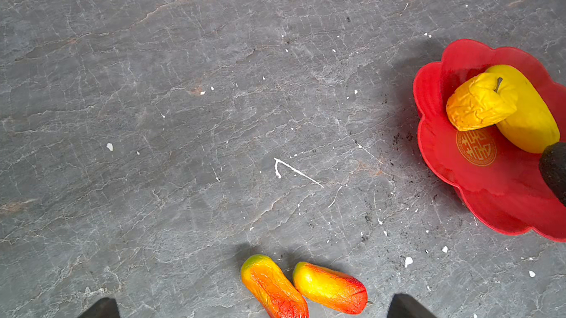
Q: Planning a pinch grasp: is the yellow fruit seen at x=482, y=102 narrower than the 0.087 m finger gap? (yes/no)
A: yes
Q: What's the distance from my viewpoint to the yellow fruit seen at x=482, y=102?
A: 0.342 m
Q: Estimate the camera's range to the red flower-shaped fruit bowl seen at x=476, y=161.
A: 0.379 m
